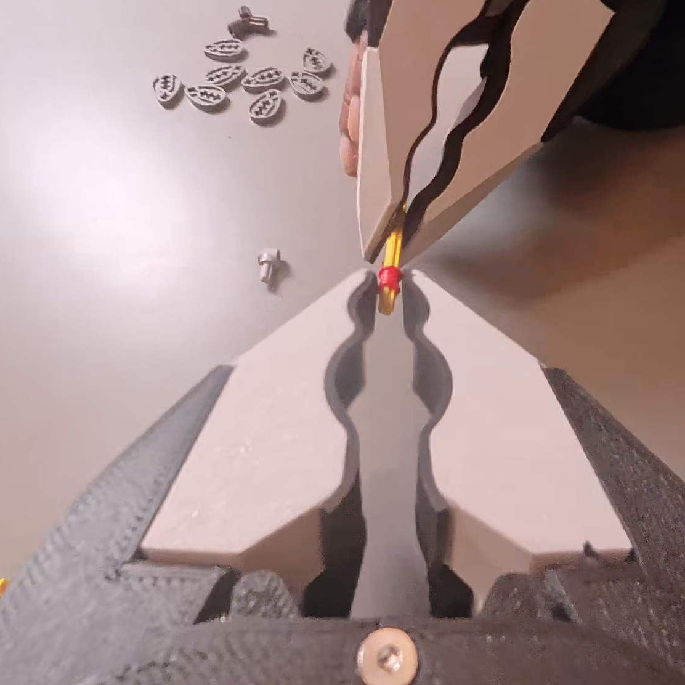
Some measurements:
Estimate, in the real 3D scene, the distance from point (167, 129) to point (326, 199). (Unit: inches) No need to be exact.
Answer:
around 4 inches
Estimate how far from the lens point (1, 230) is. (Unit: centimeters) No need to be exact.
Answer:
around 24 centimeters
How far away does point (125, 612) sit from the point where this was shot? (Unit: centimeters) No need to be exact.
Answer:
around 6 centimeters
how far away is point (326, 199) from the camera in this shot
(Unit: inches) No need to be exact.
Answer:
around 9 inches
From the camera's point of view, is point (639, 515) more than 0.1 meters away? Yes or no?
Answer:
no
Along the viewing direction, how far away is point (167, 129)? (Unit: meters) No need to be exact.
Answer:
around 0.26 meters
